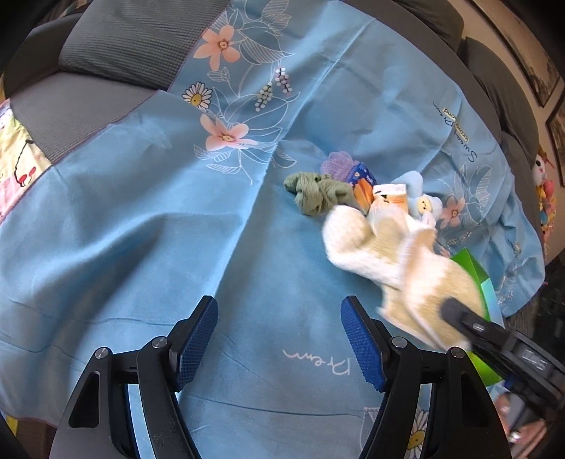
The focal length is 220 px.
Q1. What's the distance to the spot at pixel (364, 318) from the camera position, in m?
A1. 0.091m

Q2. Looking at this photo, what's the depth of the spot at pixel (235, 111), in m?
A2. 0.346m

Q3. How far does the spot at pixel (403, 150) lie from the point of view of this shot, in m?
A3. 0.345m

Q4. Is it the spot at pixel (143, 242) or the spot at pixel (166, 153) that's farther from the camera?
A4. the spot at pixel (166, 153)

